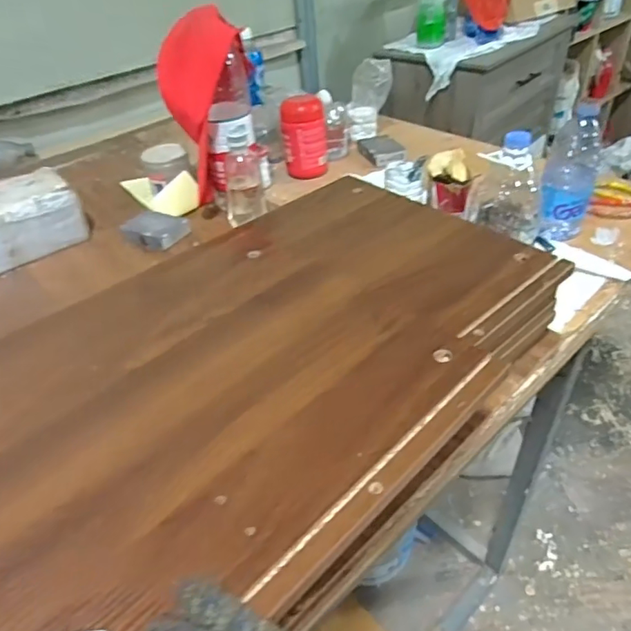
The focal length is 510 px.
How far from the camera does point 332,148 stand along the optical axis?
3.492 feet

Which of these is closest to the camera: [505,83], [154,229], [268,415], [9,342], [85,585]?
[85,585]

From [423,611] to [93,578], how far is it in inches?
45.81

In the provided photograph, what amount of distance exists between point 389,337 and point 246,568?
0.23 m

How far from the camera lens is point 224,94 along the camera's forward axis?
0.83m

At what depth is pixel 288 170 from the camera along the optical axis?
1.04 m

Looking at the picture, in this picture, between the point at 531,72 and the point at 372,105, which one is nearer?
the point at 372,105

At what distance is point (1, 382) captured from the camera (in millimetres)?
475

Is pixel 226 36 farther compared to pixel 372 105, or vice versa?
pixel 372 105

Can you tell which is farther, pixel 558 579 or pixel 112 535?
pixel 558 579

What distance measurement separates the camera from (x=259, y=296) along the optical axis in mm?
534

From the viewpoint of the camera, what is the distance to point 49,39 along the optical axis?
4.348ft

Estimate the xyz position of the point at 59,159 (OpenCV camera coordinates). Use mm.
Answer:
(-660, -402, 1324)

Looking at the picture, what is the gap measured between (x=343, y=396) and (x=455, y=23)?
178.3 centimetres

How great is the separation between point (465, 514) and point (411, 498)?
1048 mm

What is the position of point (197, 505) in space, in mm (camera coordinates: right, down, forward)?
(-81, 131, 352)

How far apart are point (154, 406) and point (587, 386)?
5.413ft

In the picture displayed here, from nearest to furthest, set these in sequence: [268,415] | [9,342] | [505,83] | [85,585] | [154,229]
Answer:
[85,585] → [268,415] → [9,342] → [154,229] → [505,83]

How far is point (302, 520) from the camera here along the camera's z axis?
0.34m

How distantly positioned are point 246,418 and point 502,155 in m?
0.53

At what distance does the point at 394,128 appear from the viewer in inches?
47.00

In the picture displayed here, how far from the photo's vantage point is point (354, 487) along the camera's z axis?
355mm

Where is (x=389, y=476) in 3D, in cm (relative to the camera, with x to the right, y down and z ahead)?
(5.1, 11.2, 35.8)
